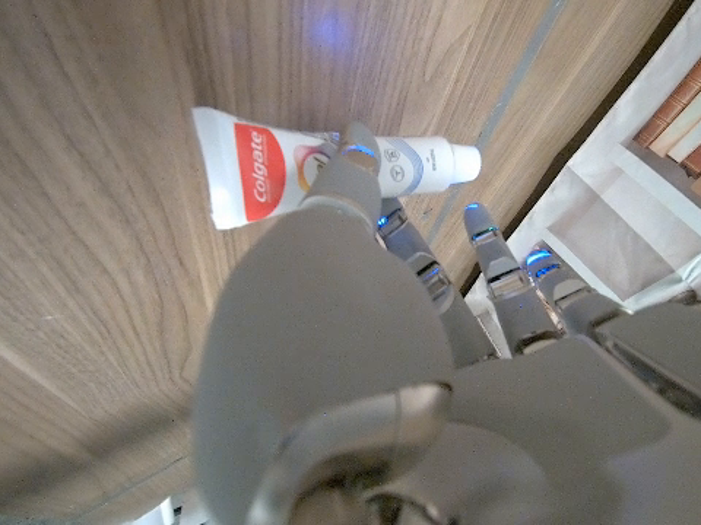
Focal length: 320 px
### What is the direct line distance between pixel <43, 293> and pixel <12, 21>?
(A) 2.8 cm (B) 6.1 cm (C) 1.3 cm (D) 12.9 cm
D

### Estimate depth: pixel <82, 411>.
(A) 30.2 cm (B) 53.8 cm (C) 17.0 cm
A

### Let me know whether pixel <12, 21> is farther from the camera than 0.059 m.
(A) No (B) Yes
B

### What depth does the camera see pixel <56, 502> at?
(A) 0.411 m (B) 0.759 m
A

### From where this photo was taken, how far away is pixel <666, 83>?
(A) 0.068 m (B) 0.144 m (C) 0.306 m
C

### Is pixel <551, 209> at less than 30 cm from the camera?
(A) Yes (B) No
B

